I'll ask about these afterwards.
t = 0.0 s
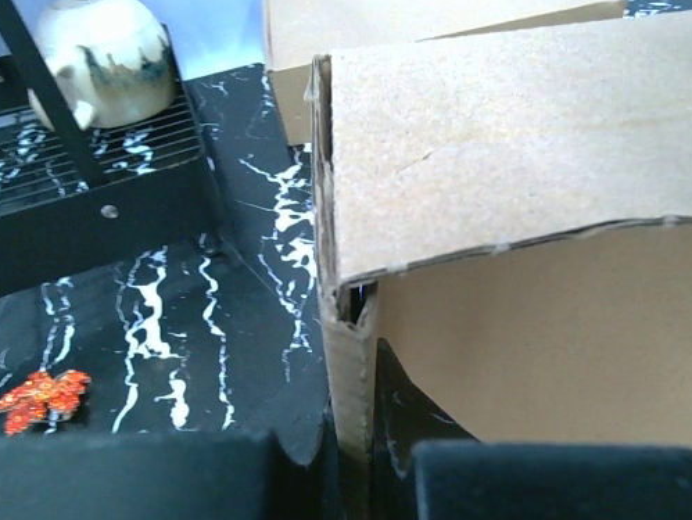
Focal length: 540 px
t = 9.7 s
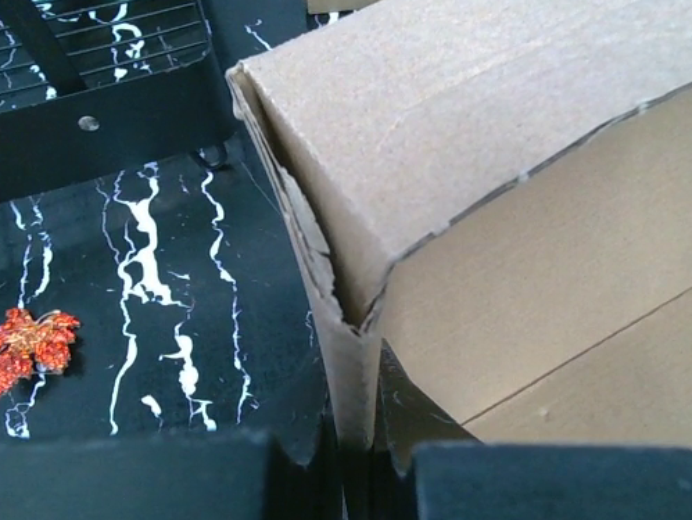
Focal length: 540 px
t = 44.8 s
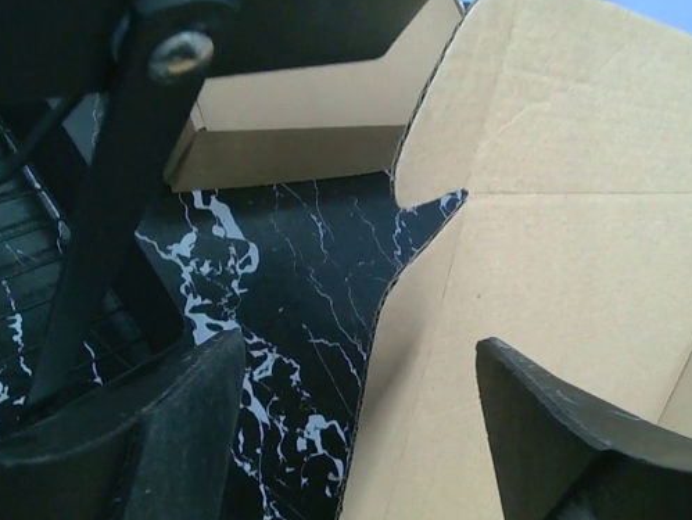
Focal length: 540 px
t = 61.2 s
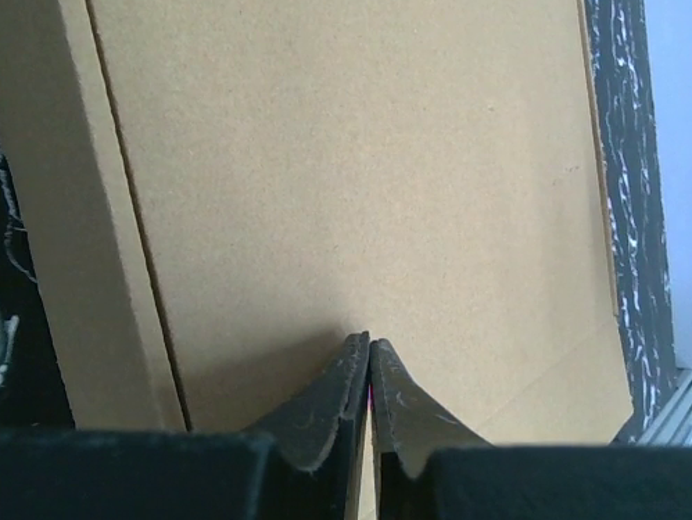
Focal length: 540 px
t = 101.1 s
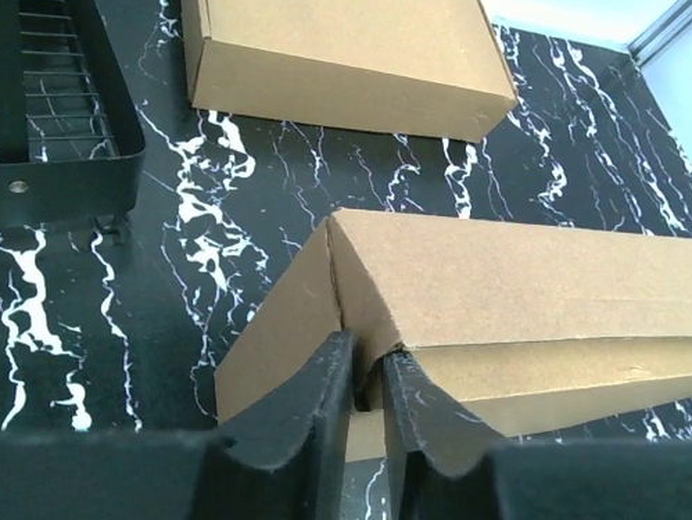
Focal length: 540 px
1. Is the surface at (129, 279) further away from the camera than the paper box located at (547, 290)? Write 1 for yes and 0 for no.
1
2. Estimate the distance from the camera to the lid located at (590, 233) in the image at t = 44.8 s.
The camera is separated from the lid located at (590, 233) in the image at t = 44.8 s by 21.1 cm.
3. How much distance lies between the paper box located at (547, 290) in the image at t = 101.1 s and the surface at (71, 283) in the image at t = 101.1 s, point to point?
The real-world distance between the paper box located at (547, 290) in the image at t = 101.1 s and the surface at (71, 283) in the image at t = 101.1 s is approximately 25.8 cm.
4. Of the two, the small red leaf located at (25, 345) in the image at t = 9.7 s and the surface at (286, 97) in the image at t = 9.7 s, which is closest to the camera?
Looking at the small red leaf located at (25, 345) in the image at t = 9.7 s and the surface at (286, 97) in the image at t = 9.7 s, what sits nearer the lens is the surface at (286, 97) in the image at t = 9.7 s.
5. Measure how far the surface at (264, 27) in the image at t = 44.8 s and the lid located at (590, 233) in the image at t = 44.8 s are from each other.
The segment joining the surface at (264, 27) in the image at t = 44.8 s and the lid located at (590, 233) in the image at t = 44.8 s has a length of 17.9 cm.
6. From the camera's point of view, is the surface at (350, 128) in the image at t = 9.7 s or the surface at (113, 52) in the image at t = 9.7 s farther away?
Looking at the surface at (113, 52) in the image at t = 9.7 s and the surface at (350, 128) in the image at t = 9.7 s, the one further back is the surface at (113, 52) in the image at t = 9.7 s.
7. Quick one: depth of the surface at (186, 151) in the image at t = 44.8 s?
The z-distance from the camera to the surface at (186, 151) in the image at t = 44.8 s is 28.9 cm.
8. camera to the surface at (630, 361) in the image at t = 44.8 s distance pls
In camera coordinates, the surface at (630, 361) in the image at t = 44.8 s has a depth of 27.9 cm.
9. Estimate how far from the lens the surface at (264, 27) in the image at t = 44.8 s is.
The surface at (264, 27) in the image at t = 44.8 s has a depth from the camera of 6.9 cm.
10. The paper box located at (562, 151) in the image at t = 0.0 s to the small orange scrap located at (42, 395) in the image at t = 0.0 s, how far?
The Euclidean distance from the paper box located at (562, 151) in the image at t = 0.0 s to the small orange scrap located at (42, 395) in the image at t = 0.0 s measures 30.3 cm.
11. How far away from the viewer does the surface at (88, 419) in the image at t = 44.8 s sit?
Judging by eye, the surface at (88, 419) in the image at t = 44.8 s is 8.4 cm from the camera.
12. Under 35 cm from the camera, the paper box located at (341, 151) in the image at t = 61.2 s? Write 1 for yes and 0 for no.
1
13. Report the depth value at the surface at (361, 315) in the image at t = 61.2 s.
Along the camera's viewing axis, the surface at (361, 315) in the image at t = 61.2 s is 14.9 cm out.
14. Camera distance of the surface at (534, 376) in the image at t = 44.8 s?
In camera coordinates, the surface at (534, 376) in the image at t = 44.8 s has a depth of 11.2 cm.
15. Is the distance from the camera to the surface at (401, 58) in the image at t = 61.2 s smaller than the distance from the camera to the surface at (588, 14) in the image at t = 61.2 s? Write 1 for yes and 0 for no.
1
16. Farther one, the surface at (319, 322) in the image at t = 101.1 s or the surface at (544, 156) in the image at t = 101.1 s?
Between the surface at (544, 156) in the image at t = 101.1 s and the surface at (319, 322) in the image at t = 101.1 s, the one that lies farther from the camera is the surface at (544, 156) in the image at t = 101.1 s.
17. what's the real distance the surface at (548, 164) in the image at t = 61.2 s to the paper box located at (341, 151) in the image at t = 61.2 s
The distance separating the surface at (548, 164) in the image at t = 61.2 s and the paper box located at (341, 151) in the image at t = 61.2 s is roughly 13.1 cm.
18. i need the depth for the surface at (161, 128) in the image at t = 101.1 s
The surface at (161, 128) in the image at t = 101.1 s has a depth from the camera of 37.7 cm.
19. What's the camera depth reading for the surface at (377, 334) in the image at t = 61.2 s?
Relative to the camera, the surface at (377, 334) in the image at t = 61.2 s sits at a depth of 15.4 cm.
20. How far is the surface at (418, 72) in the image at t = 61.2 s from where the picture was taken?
Measured from the camera, the surface at (418, 72) in the image at t = 61.2 s is 17.4 cm away.
